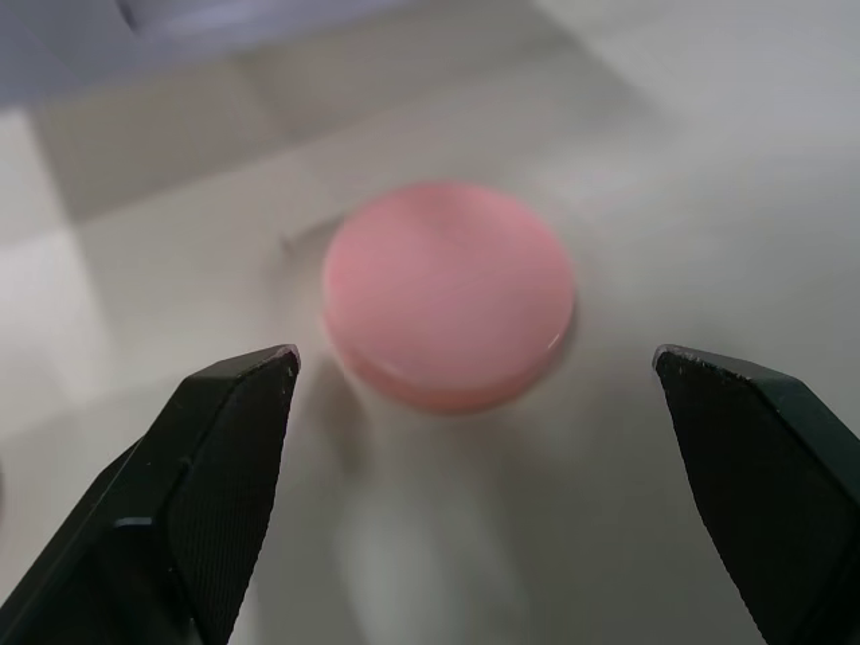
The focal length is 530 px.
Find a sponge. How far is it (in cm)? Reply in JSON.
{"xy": [446, 297], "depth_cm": 10.9}
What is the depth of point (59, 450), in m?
0.103
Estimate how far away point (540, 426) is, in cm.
10.6
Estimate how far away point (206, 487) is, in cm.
6.3
